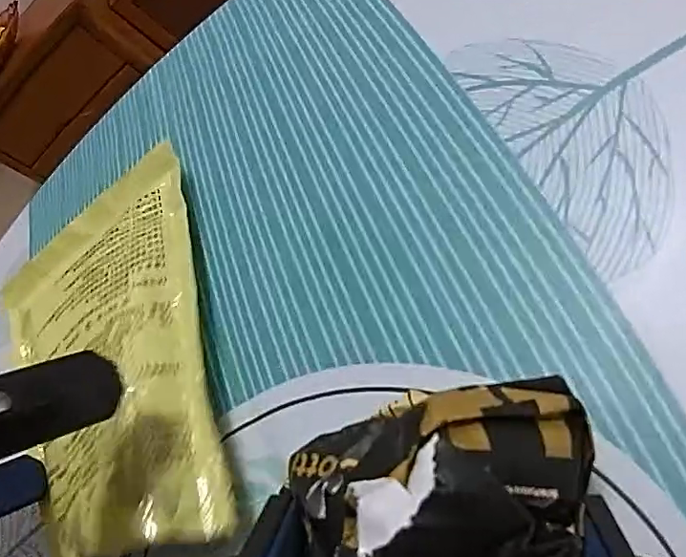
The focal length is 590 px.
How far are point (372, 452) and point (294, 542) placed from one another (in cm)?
2.3

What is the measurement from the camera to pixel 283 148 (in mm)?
211

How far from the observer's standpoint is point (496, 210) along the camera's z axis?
156mm

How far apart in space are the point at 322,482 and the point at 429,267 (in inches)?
3.02

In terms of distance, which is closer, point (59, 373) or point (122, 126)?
point (59, 373)

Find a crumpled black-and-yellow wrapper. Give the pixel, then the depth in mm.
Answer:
(460,518), 86 mm

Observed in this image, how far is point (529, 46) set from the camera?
0.562 ft

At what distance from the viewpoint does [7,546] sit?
0.236 metres

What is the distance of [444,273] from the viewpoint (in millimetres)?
158

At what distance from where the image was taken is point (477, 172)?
0.538 feet

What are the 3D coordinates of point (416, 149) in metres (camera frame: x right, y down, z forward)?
(0.022, -0.040, 0.178)

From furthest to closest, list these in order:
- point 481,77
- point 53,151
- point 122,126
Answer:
point 53,151, point 122,126, point 481,77

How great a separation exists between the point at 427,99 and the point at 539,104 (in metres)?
0.038

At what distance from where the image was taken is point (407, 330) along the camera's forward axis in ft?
0.517

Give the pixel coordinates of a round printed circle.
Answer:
(662, 546)

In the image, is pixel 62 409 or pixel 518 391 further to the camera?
pixel 62 409

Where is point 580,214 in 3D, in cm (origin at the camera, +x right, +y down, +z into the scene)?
(6.1, -1.8, 14.3)

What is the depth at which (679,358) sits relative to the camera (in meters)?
0.117

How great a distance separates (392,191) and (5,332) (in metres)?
0.244
